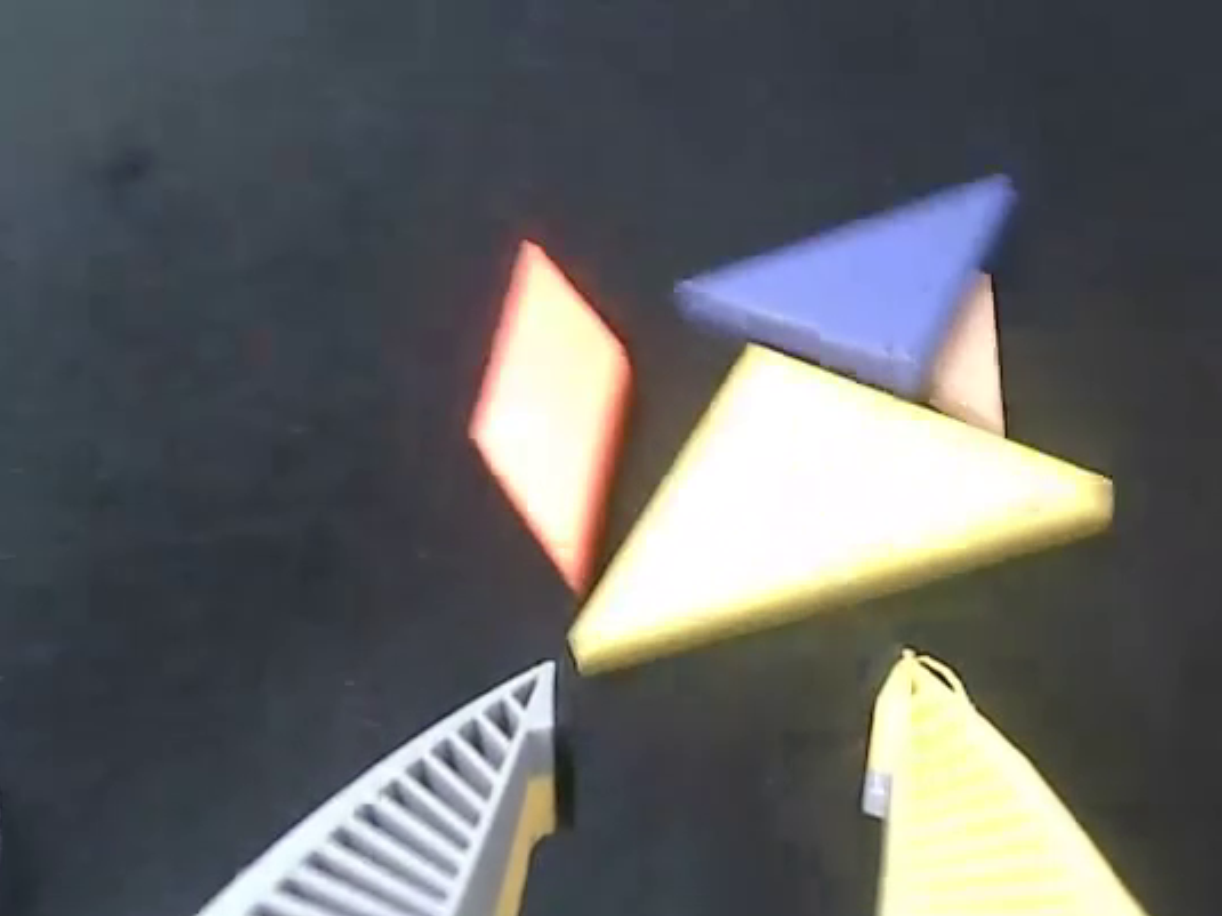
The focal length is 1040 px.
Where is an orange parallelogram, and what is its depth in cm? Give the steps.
Position in the image: (549, 407)
Opposite edges: (479, 401), (621, 432)
Size in pixels = √((621 − 479)² + (432 − 401)²) = 145 px
Real size ≈ 3.2 cm
Depth = focal length × real size ÷ size in pixels = 1040 × 3.2 ÷ 145 = 23.0 cm
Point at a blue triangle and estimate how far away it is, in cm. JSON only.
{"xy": [853, 279], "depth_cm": 21.7}
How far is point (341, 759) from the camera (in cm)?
19.2
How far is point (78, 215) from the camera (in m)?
0.272
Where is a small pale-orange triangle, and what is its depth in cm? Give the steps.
Position in the image: (969, 357)
Opposite edges: (934, 357), (996, 352)
Size in pixels = √((996 − 934)² + (357 − 352)²) = 62 px
Real size ≈ 1.2 cm
Depth = focal length × real size ÷ size in pixels = 1040 × 1.2 ÷ 62 = 20.1 cm
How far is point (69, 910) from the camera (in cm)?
18.6
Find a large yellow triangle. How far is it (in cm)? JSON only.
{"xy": [821, 503], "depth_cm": 19.5}
